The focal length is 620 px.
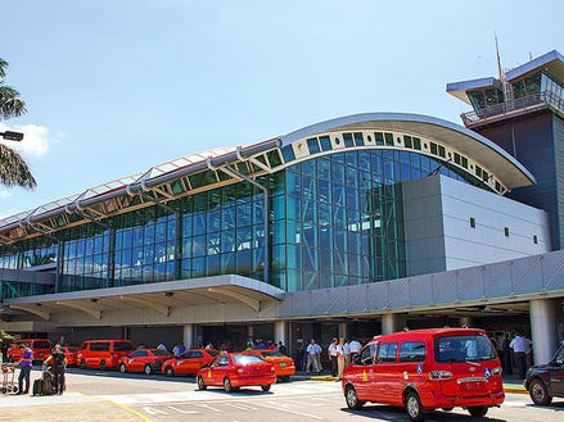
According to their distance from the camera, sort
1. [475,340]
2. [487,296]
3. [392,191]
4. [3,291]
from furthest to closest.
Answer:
1. [3,291]
2. [392,191]
3. [487,296]
4. [475,340]

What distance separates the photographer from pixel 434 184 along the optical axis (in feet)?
133

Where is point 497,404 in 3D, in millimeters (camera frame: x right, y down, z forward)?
(4293, 3871, 12665)

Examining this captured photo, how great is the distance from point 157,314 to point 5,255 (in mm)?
26048

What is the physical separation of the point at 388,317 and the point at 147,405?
15103 millimetres

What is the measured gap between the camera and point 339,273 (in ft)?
120

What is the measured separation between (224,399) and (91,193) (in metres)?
30.0

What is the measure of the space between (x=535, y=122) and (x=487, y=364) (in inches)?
1723

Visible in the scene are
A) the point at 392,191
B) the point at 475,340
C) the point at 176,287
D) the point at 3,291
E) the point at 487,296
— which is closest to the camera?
the point at 475,340

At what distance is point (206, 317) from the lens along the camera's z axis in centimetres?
3717

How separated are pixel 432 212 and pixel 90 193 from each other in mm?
23977

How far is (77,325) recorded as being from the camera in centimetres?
4802

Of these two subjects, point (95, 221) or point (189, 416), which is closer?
point (189, 416)

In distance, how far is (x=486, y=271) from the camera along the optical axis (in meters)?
24.8

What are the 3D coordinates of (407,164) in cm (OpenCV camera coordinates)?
(858, -316, 4306)

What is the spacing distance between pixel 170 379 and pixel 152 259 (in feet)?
49.1

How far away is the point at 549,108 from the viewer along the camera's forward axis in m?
50.7

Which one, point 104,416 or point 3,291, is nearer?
point 104,416

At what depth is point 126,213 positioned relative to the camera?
44710mm

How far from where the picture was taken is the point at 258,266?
34859 mm

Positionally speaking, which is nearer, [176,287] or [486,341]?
[486,341]

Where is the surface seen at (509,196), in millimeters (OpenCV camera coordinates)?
(18209, -1132, 51035)

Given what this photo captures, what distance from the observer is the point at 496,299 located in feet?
79.4
